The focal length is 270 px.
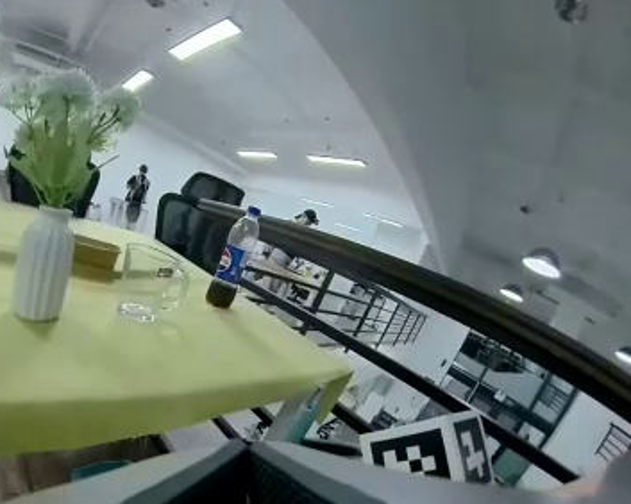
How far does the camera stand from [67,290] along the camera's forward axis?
0.919 feet

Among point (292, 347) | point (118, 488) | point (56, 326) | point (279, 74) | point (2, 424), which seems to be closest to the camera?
point (118, 488)

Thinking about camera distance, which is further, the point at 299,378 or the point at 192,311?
the point at 192,311

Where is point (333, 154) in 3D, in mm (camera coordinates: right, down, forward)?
(382, -1876, 5336)

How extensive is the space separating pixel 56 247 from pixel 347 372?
53.3 cm

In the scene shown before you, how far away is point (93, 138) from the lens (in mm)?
244

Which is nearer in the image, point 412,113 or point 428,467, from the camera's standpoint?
point 428,467

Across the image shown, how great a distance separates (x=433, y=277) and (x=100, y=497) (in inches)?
26.30

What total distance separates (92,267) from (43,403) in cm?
38.2

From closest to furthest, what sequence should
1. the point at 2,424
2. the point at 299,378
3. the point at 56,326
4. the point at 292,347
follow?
the point at 2,424
the point at 56,326
the point at 299,378
the point at 292,347

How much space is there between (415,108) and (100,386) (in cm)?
244.4

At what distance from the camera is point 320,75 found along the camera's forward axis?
11.181 feet

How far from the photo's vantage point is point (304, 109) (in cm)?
431.1

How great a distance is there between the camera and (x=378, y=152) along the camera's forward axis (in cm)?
471.9

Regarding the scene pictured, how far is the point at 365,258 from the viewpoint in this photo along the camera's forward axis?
0.712 m

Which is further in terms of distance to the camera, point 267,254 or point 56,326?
point 267,254

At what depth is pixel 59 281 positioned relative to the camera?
0.662ft

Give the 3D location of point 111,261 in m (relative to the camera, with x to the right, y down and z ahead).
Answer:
(-0.393, 0.004, 0.432)

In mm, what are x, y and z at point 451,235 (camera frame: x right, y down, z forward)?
(2306, -334, 4658)

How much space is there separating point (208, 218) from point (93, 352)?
0.962 metres

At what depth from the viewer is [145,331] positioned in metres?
0.293

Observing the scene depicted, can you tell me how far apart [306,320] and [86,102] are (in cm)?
69.9

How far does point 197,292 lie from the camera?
593mm
